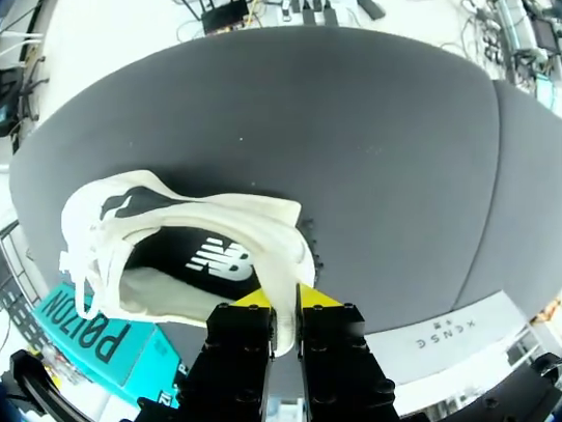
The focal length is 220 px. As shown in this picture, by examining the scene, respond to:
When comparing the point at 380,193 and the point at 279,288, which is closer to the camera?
the point at 279,288

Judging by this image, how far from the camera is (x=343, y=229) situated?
0.22 m

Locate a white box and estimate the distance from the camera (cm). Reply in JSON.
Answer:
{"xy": [452, 336], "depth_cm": 22.2}

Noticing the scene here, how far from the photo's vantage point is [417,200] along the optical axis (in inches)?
7.98

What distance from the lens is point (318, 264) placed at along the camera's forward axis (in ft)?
0.78

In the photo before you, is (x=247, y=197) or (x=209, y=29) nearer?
(x=247, y=197)

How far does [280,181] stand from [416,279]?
0.22m

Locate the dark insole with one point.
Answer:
(197, 258)

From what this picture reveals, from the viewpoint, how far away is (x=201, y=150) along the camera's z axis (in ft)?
0.66

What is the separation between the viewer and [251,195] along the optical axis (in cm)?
20.0

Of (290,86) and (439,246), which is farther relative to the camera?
(439,246)

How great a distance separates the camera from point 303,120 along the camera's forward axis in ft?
0.60

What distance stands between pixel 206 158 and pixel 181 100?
2.63 inches

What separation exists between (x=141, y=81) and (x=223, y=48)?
102mm

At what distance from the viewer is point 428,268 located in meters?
0.23

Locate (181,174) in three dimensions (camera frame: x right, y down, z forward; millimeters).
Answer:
(-104, -37, 212)

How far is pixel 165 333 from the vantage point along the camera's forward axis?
332 mm

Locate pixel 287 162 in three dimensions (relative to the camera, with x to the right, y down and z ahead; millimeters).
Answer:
(6, -45, 200)

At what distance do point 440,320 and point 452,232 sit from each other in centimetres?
17.0
